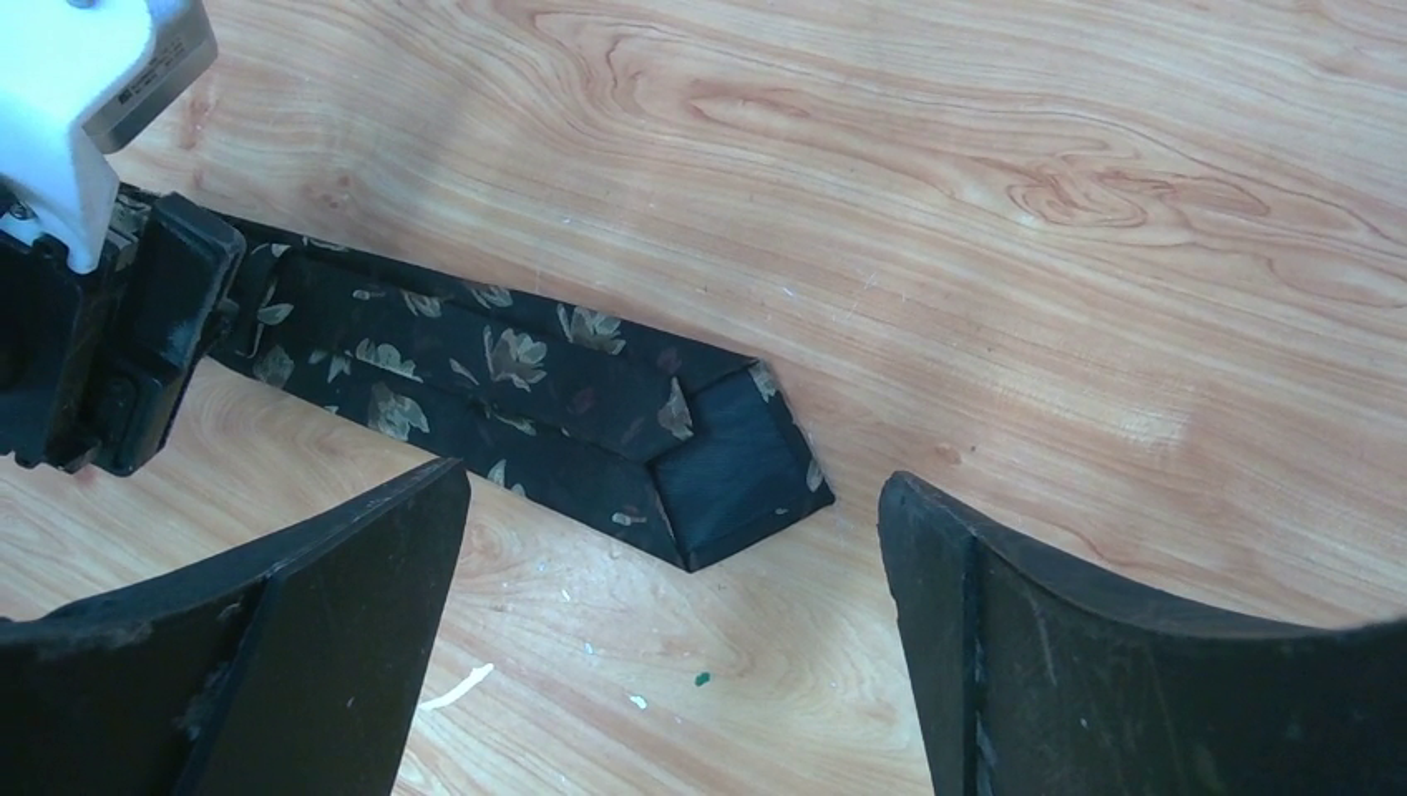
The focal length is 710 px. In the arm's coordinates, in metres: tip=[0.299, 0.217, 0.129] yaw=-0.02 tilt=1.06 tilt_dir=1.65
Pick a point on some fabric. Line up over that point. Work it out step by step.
Fabric: pixel (623, 422)
Going straight down, the gripper lands at: (739, 494)
Error right in the picture ≈ -0.041 m
Error up in the picture ≈ 0.026 m
Picture right, in the arm's axes = (cos(yaw), sin(yaw)) = (cos(-0.02), sin(-0.02)) = (1.000, -0.020)
Picture up, in the arm's axes = (-sin(yaw), cos(yaw)) = (0.020, 1.000)
Move = error right * picture right + error up * picture up = -0.041 * (1.000, -0.020) + 0.026 * (0.020, 1.000) = (-0.040, 0.027) m
Goal = tip + move = (0.299, 0.217) + (-0.040, 0.027) = (0.259, 0.244) m
Distance to move = sqrt((-0.040)^2 + 0.027^2) = 0.048 m
Lined up already (within 0.02 m)? 0.048 >= 0.02, so no
